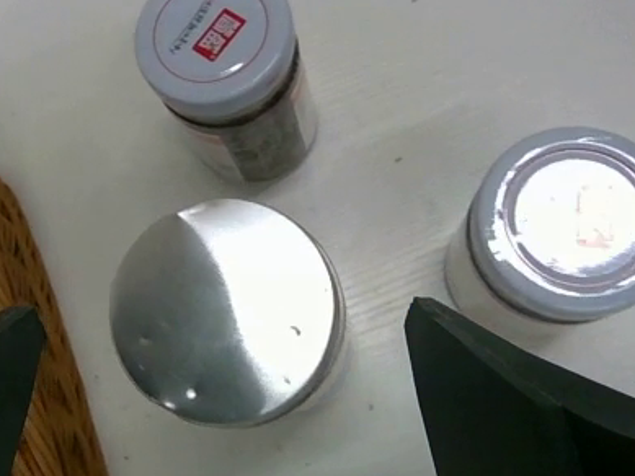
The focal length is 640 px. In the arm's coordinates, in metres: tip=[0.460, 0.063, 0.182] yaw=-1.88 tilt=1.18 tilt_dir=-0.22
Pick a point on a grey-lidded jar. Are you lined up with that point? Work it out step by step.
Grey-lidded jar: at (227, 308)
Going straight down, the gripper lands at: (229, 322)
Gap right in the image ≈ 0.000 m
Gap up in the image ≈ 0.003 m
Image right, in the arm's axes = (cos(yaw), sin(yaw)) = (cos(-1.88), sin(-1.88)) = (-0.304, -0.953)
Image up, in the arm's axes = (-sin(yaw), cos(yaw)) = (0.953, -0.304)
Move = gap right × image right + gap up × image up = 0.000 × (-0.304, -0.953) + 0.003 × (0.953, -0.304) = (0.003, -0.001) m
Goal = tip + move = (0.460, 0.063) + (0.003, -0.001) = (0.463, 0.062) m
Distance to move = √(0.003² + (-0.001)²) = 0.003 m
Lined up (within 0.02 m)? 0.003 < 0.02, so yes
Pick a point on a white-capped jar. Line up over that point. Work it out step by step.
White-capped jar: at (216, 39)
Going straight down, the gripper lands at: (229, 322)
Gap right in the image ≈ -0.017 m
Gap up in the image ≈ 0.114 m
Image right, in the arm's axes = (cos(yaw), sin(yaw)) = (cos(-1.88), sin(-1.88)) = (-0.304, -0.953)
Image up, in the arm's axes = (-sin(yaw), cos(yaw)) = (0.953, -0.304)
Move = gap right × image right + gap up × image up = -0.017 × (-0.304, -0.953) + 0.114 × (0.953, -0.304) = (0.114, -0.018) m
Goal = tip + move = (0.460, 0.063) + (0.114, -0.018) = (0.574, 0.045) m
Distance to move = √(0.114² + (-0.018)²) = 0.115 m
Lined up before the move (within 0.02 m)? 0.115 ≥ 0.02, so no
